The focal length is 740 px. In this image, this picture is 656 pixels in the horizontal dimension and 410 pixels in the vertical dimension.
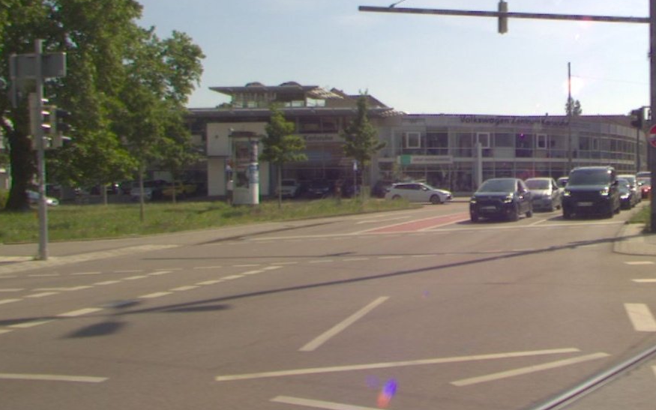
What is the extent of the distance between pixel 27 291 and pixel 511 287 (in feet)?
22.7

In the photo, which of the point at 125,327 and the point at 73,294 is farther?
the point at 73,294

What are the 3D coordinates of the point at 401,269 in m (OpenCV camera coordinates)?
(1.26, 1.06, 12.49)

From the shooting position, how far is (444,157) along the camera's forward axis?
219 ft

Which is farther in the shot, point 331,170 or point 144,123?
point 331,170

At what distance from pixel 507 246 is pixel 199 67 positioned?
3157cm

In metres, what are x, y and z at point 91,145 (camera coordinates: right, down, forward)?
(-12.78, -3.22, 44.28)

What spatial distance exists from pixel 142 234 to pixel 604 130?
63623 mm

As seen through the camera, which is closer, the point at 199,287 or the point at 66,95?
the point at 199,287

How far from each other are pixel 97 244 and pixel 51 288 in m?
8.01

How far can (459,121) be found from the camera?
220 feet

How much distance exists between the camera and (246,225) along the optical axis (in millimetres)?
25860

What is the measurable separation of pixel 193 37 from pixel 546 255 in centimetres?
3665

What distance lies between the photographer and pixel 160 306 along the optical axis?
9.52m

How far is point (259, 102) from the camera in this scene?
75.3 meters

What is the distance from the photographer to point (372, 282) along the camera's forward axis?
1100cm

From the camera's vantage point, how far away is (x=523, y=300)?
8.83m

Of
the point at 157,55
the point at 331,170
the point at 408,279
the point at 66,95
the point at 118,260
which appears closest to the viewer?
the point at 408,279

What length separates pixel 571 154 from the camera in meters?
69.7

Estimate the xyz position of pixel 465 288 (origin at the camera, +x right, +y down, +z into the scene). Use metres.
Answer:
(1.86, 1.10, 9.80)

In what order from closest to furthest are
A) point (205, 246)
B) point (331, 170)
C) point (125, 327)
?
point (125, 327) < point (205, 246) < point (331, 170)

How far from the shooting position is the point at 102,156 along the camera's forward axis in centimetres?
4618

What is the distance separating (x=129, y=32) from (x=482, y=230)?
26002 millimetres
